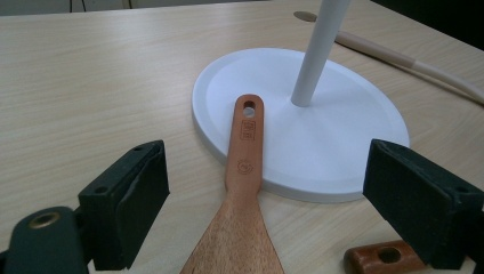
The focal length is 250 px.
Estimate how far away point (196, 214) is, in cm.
16.3
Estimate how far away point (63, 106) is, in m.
0.213
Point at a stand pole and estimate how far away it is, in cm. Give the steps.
Pixel: (316, 48)
Endpoints: (308, 47), (327, 55)
Apparent span = √((327 − 308)² + (55 − 47)²) = 21 px
Real span ≈ 1.7 cm
Depth = focal length × real span ÷ apparent span = 250 × 1.7 ÷ 21 = 20.2 cm
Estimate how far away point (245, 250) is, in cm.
13.7
